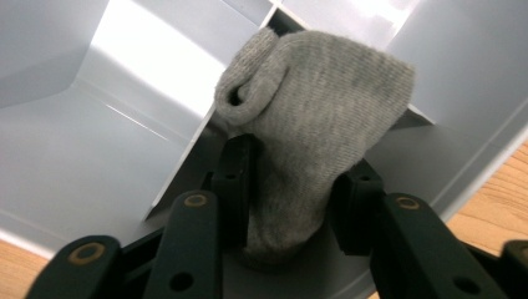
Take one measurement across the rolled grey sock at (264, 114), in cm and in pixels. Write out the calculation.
True span ≈ 4.4 cm
Edges: (219, 81), (342, 172)
Span in pixels = √((342 − 219)² + (172 − 81)²) = 153 px
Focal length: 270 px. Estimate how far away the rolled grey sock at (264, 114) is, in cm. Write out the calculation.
Distance from the camera = focal length × true span / span in pixels = 270 × 4.4 / 153 = 7.8 cm
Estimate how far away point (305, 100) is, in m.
0.075
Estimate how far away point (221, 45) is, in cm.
12.3
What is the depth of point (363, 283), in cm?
7.4
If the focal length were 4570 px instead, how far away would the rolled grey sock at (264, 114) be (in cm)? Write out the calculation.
Distance from the camera = focal length × true span / span in pixels = 4570 × 4.4 / 153 = 131.4 cm
